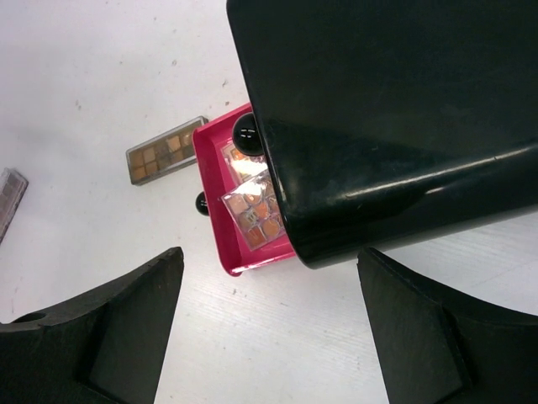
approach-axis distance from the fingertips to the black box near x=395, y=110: 0.06 m
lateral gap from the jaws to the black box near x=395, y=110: right 0.06 m
